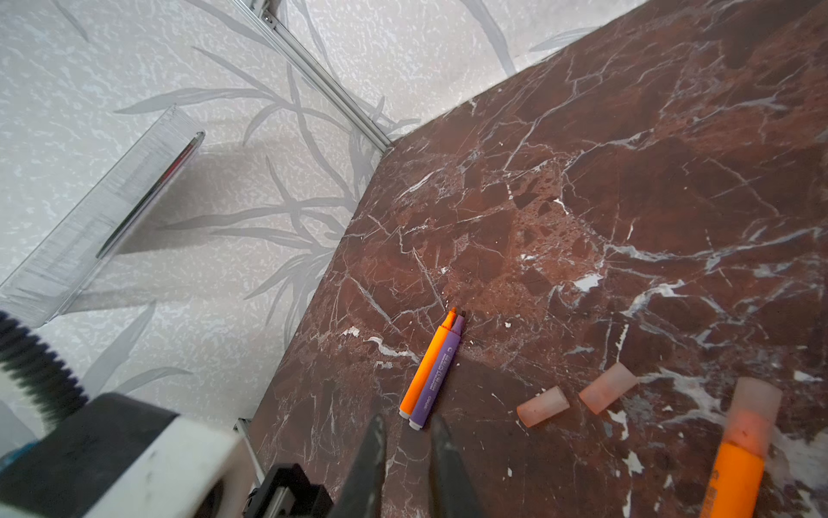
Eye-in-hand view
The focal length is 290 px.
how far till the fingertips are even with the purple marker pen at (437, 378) Looks like 157 millimetres.
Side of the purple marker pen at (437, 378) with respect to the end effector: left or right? Right.
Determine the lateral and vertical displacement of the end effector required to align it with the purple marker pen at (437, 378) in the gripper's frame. Move 38 millimetres to the right and 150 millimetres down.
